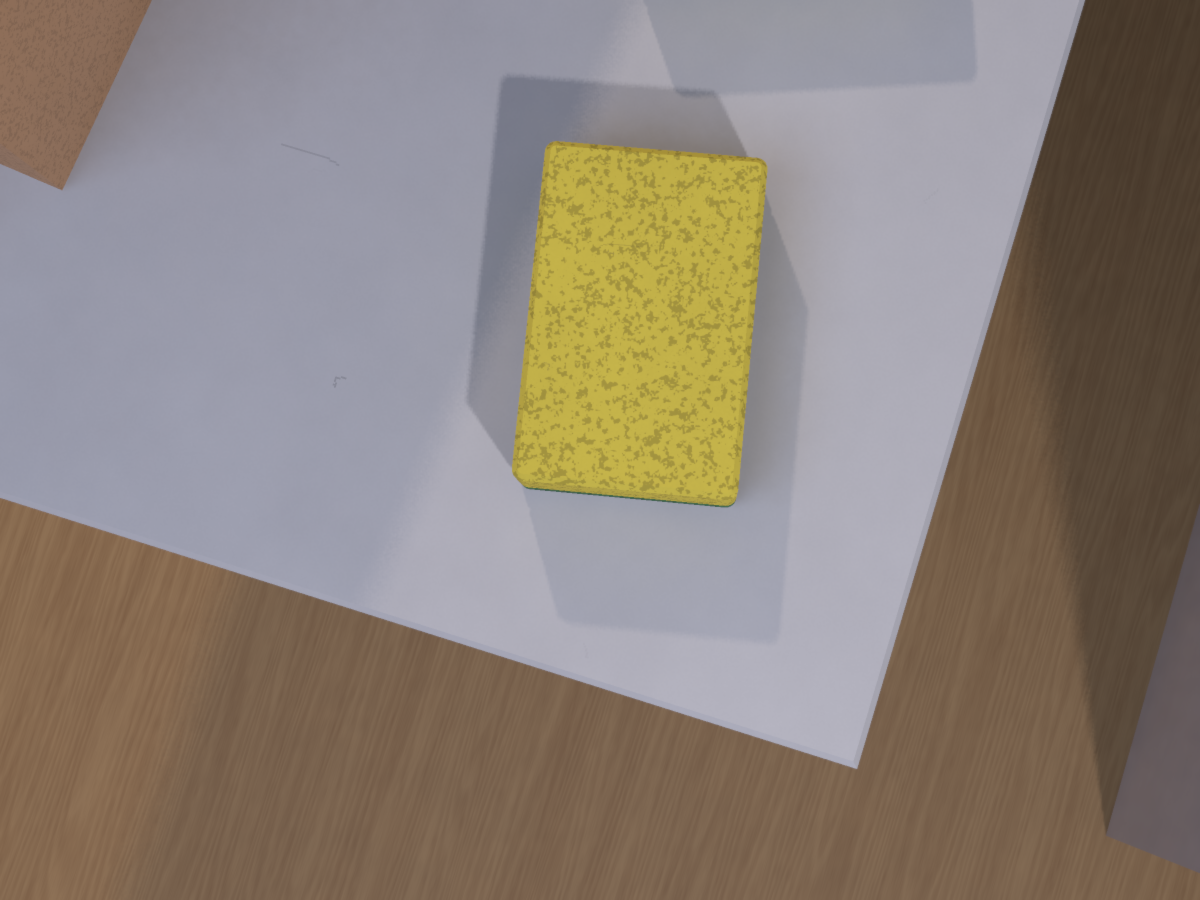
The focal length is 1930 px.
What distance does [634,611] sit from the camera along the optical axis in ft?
2.052

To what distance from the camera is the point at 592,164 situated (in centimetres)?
61.1

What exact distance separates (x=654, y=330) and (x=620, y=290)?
0.017 meters

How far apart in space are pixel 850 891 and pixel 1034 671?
0.209 meters

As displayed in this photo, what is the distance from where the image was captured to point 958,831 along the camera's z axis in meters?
1.403

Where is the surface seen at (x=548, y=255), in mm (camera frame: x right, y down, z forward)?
(-16, -61, 608)

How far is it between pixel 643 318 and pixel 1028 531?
88.1cm

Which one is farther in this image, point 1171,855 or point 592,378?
point 1171,855

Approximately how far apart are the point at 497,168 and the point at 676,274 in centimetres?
8.0

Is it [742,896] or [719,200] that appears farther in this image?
[742,896]

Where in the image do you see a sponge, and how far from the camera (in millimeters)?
(640, 324), 604 millimeters

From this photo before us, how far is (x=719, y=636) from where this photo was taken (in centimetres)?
62.3

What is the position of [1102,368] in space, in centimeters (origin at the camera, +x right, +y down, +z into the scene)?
(37.4, -6.1, 143.6)

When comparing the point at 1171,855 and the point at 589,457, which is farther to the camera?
the point at 1171,855

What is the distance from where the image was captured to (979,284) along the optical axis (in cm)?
63.2

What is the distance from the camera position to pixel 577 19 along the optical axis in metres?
0.649

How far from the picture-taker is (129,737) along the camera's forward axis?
1.441 metres

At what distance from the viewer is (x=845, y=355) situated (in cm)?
63.2
